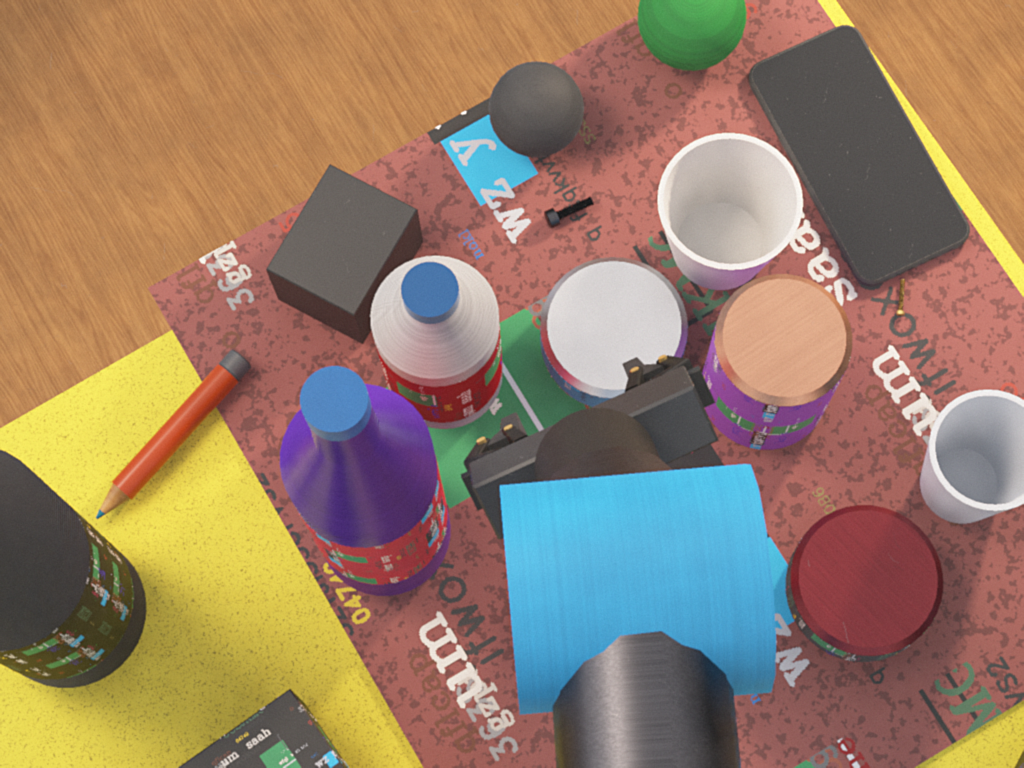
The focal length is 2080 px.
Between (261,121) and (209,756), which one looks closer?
(209,756)

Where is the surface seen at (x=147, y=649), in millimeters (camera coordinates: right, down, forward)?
(-208, 152, 1188)

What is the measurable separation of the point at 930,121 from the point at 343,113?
0.621 metres

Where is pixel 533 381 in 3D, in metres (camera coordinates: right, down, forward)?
(0.013, -0.001, 1.224)

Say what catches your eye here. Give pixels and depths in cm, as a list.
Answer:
- cup [728,208]: 124.6 cm

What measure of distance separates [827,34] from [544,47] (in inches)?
38.55

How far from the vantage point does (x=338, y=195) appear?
1.193 meters

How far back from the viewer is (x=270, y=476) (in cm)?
121.1

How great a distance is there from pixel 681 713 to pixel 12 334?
148.7 centimetres

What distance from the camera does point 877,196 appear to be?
1242mm

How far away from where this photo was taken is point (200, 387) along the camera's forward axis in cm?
121.1

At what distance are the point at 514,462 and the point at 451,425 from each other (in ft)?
0.735

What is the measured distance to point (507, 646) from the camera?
1183mm

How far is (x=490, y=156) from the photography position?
4.137 ft

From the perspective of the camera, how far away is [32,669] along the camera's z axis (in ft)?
3.617

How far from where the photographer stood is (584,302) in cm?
119.9

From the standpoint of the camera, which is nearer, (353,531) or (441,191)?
(353,531)

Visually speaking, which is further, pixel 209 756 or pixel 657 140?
pixel 657 140
